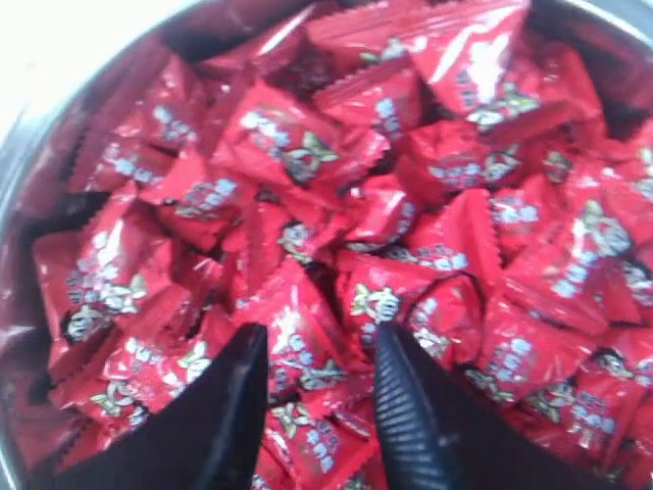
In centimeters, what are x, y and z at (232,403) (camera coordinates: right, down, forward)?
(-1.5, 2.9, 8.1)

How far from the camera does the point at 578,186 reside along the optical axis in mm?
134

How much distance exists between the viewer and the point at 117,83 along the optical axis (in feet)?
0.42

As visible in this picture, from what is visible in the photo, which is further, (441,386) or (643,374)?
(643,374)

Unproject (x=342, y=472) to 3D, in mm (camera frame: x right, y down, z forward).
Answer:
(5, 79, 161)

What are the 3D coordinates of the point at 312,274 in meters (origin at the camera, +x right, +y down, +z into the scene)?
(-0.004, 0.015, 0.154)

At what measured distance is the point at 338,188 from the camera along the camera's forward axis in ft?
0.46

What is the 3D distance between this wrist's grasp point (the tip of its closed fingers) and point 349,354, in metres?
0.03

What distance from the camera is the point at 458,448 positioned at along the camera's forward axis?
0.225 feet

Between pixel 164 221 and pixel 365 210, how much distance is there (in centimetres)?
6.1

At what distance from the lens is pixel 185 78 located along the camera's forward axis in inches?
5.04

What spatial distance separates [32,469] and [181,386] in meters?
0.05

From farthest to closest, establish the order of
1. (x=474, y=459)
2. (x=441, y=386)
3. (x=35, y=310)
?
(x=35, y=310) → (x=441, y=386) → (x=474, y=459)

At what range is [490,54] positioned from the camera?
11.7cm

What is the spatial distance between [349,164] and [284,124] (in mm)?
21

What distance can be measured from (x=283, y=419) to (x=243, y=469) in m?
0.07

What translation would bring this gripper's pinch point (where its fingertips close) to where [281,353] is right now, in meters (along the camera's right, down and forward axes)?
(-0.012, 0.006, 0.027)

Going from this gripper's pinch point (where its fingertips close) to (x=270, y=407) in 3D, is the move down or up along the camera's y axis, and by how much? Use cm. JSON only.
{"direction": "down", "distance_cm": 2.7}

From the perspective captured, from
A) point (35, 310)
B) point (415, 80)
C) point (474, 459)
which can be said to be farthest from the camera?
point (35, 310)

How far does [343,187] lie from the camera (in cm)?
14.0

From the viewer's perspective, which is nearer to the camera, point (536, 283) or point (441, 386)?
point (441, 386)

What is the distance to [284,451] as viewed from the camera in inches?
6.36

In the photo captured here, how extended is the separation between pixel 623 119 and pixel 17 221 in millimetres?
167

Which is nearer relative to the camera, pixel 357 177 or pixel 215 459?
pixel 215 459

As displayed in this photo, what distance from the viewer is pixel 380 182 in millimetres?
136

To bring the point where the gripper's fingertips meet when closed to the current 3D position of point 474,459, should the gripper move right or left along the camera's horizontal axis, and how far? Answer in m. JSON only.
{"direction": "right", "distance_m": 0.020}

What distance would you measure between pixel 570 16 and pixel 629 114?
35 millimetres
